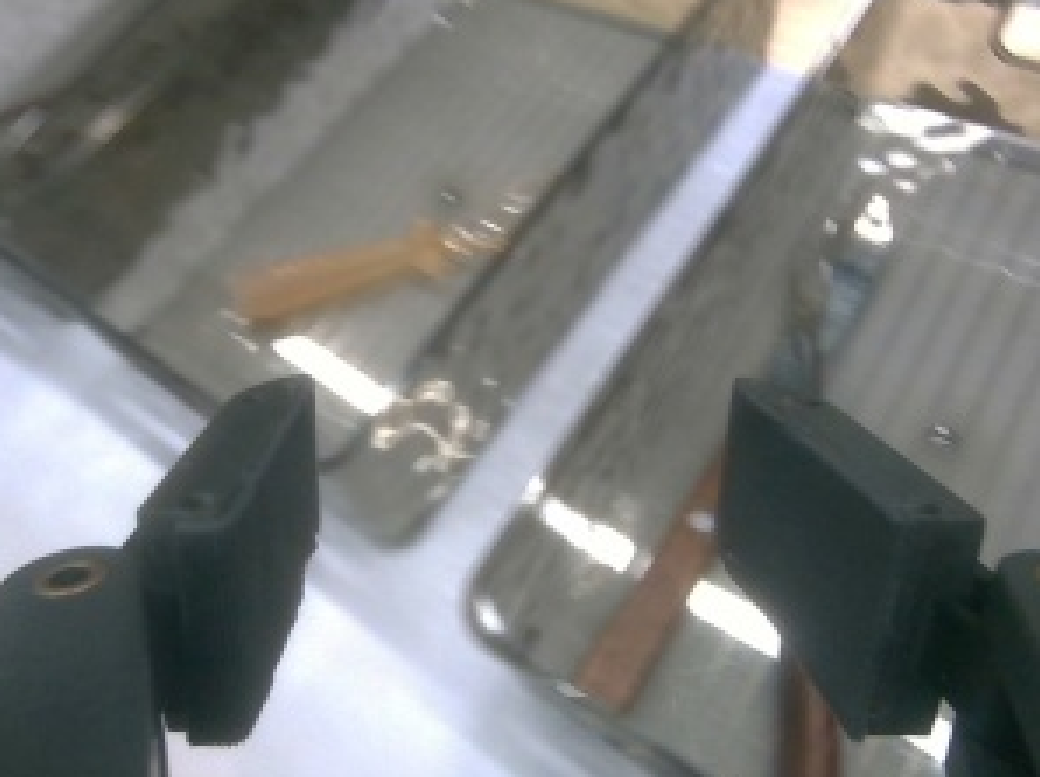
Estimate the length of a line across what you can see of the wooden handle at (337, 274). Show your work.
Actual span: about 8.0 cm
Edges: (237, 303), (442, 245)
Span in the image = sqrt((442 - 237)^2 + (303 - 245)^2) = 213 px
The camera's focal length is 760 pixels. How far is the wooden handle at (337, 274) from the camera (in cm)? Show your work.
Depth = focal length * actual span / span in the image = 760 * 8.0 / 213 = 28.5 cm
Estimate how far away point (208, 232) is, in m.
0.314
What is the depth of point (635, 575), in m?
0.227
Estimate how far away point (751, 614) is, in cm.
21.8
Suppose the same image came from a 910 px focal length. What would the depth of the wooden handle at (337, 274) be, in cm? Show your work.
Depth = focal length * actual span / span in the image = 910 * 8.0 / 213 = 34.2 cm
